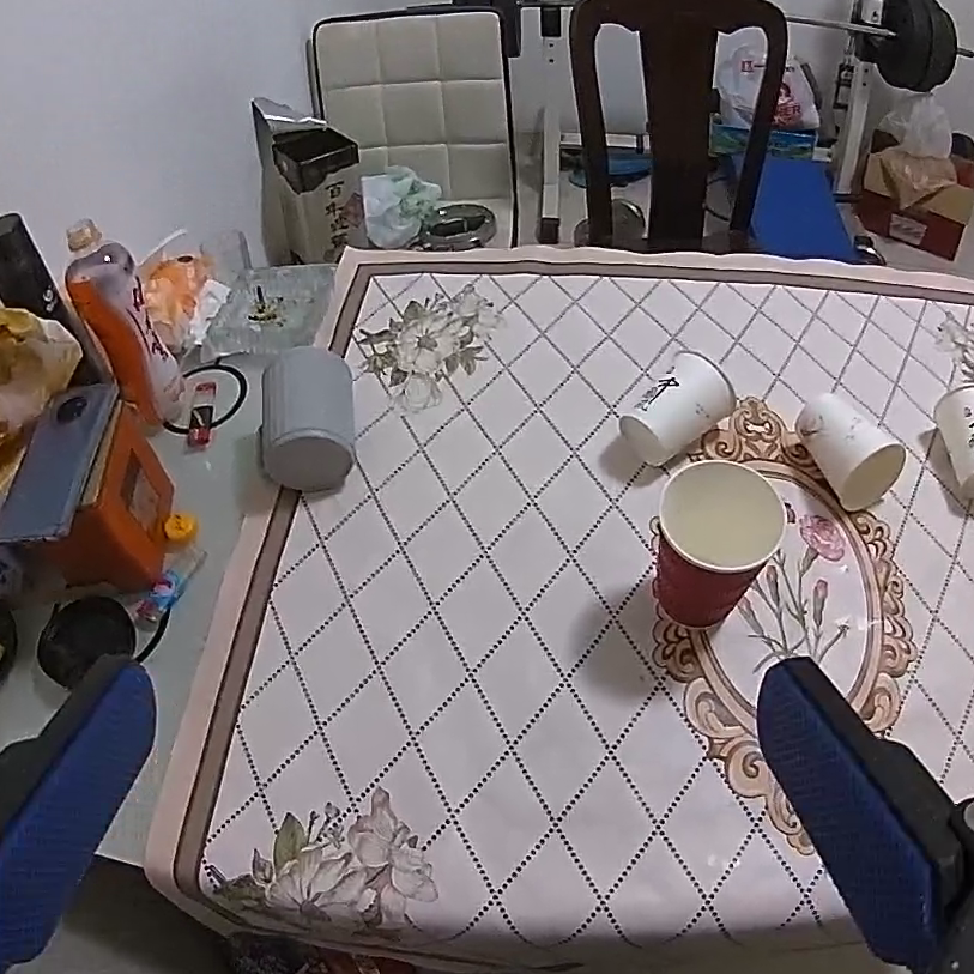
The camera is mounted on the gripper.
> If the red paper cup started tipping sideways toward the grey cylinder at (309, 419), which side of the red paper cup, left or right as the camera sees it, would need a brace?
Left
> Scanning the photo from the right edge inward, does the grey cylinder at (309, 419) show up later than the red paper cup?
Yes
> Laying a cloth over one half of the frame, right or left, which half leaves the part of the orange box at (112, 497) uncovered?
Right
